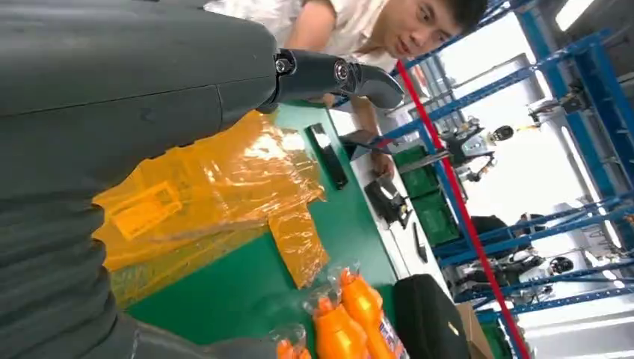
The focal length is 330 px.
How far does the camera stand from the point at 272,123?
61.9 centimetres

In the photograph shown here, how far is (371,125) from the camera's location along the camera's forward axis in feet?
3.978
